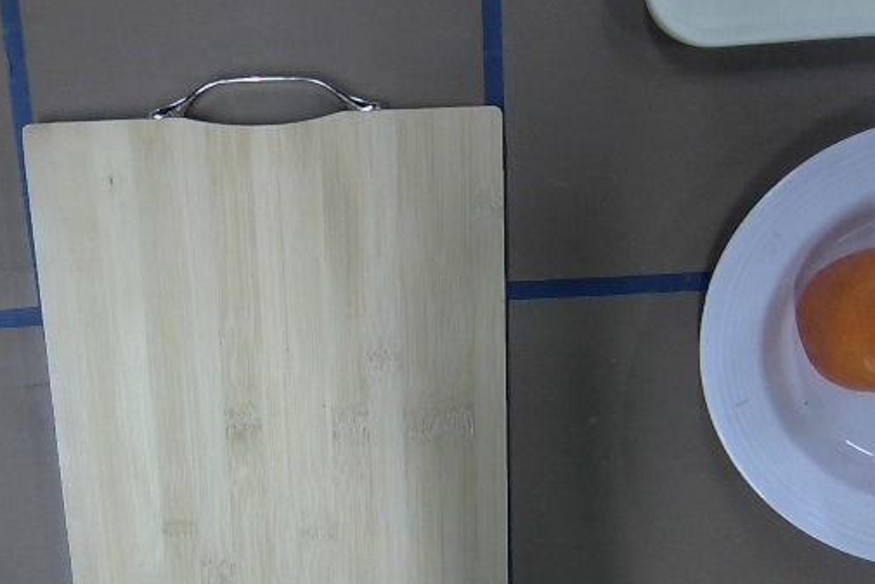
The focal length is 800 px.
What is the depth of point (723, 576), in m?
0.456
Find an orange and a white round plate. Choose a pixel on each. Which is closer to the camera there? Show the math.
Orange: pixel (865, 309), depth ≈ 38.2 cm
White round plate: pixel (834, 456), depth ≈ 43.4 cm
Compare the depths: 38.2 < 43.4
Answer: orange
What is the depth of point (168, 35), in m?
0.402
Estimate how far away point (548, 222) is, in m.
0.419
